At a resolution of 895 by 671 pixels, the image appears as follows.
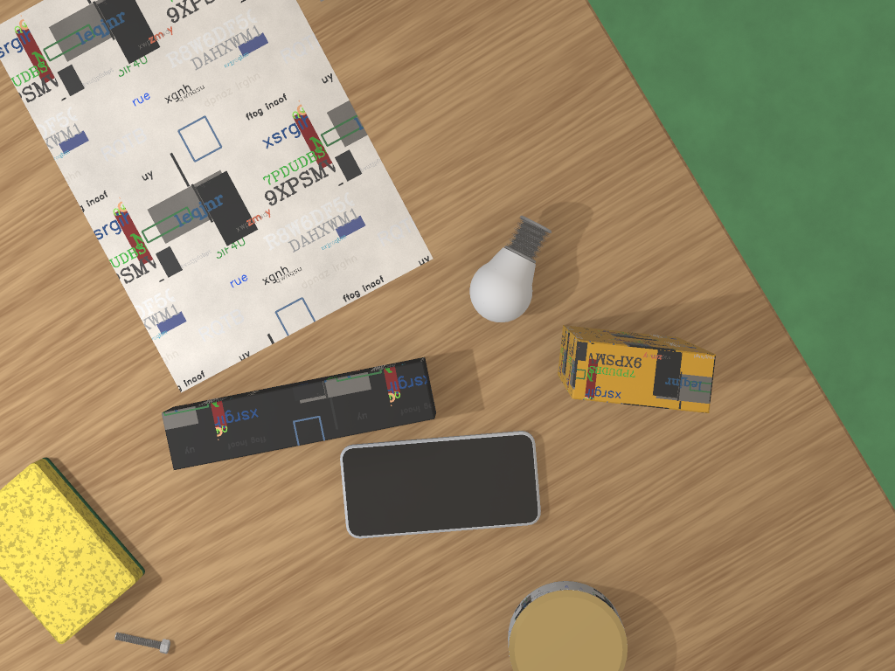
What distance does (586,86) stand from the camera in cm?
98.9

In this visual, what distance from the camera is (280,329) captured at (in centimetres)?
100.6

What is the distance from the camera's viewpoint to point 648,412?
1.003m

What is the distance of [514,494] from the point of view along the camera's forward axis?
1.001 metres

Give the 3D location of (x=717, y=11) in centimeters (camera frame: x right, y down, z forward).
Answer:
(31.7, -38.0, 161.5)

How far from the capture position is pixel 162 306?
3.303 feet

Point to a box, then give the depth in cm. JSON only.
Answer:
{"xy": [299, 413], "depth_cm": 97.0}

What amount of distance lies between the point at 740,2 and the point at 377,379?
0.866 meters

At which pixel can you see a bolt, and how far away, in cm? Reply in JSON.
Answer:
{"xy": [144, 642], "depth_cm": 101.6}

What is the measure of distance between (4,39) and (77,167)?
4.15 inches

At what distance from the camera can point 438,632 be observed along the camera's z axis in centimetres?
101.7

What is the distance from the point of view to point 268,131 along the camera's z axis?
99.7 centimetres

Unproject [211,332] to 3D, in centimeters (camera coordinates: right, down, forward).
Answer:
(-17.3, -0.2, 100.7)

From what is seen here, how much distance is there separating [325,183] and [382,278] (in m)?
0.080

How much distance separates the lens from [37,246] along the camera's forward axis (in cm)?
100.6

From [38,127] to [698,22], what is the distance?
2.891ft
